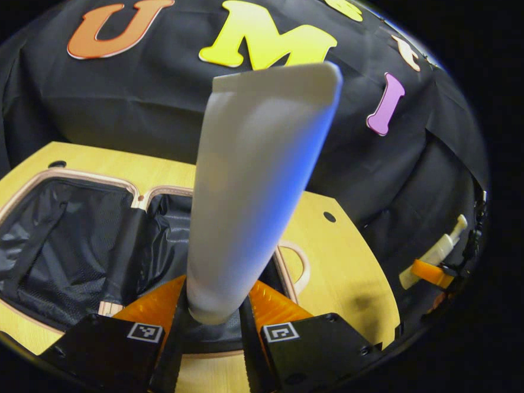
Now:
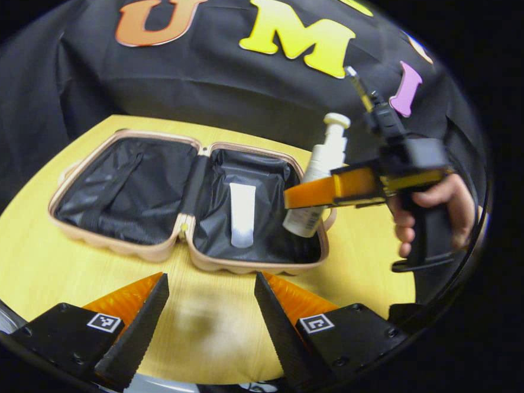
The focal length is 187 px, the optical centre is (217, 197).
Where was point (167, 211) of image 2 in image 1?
[90, 288]
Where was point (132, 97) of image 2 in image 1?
[73, 121]
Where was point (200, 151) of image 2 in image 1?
[135, 202]
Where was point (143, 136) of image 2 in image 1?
[71, 176]
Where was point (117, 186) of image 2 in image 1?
[33, 251]
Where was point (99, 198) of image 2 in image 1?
[16, 265]
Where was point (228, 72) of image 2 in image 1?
[181, 91]
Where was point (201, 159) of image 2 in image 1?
[135, 213]
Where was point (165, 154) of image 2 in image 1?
[93, 205]
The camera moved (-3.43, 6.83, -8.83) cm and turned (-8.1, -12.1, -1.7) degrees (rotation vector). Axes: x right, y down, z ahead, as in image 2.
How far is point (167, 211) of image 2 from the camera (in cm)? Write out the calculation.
In image 1: (90, 288)
Lens distortion: too large to triangulate
Depth ≈ 28.1 cm
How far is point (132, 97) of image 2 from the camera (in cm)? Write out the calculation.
In image 1: (73, 121)
Lens distortion: too large to triangulate
Depth ≈ 51.9 cm
